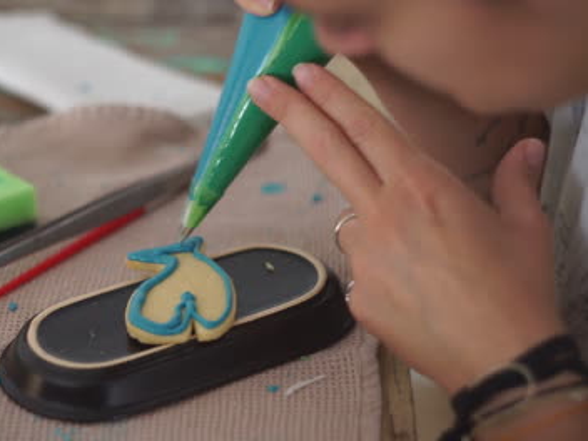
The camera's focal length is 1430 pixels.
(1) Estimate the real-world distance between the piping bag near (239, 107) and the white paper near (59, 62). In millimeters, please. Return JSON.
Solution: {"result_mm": 288}
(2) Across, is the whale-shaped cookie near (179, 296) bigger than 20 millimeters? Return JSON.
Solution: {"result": true}
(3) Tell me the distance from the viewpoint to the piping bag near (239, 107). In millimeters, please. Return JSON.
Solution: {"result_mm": 540}
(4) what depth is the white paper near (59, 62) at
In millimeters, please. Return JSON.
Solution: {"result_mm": 808}
